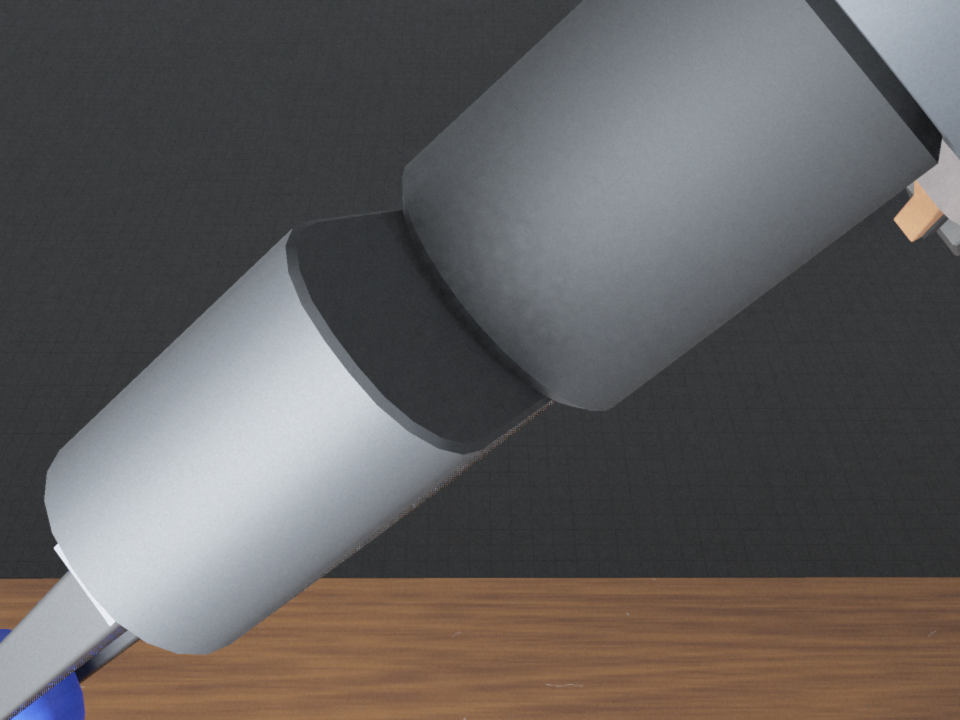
nearer of the spot at x=472, y=213 and the spot at x=435, y=609 ... The spot at x=472, y=213
nearer of the spot at x=75, y=152 and the spot at x=232, y=342 ... The spot at x=232, y=342
estimated depth of the spot at x=388, y=182 ... 3.05 metres
camera-to-spot at x=198, y=218 distance ... 2.91 metres
the spot at x=232, y=342 → the spot at x=198, y=218 length ... 2.84 metres
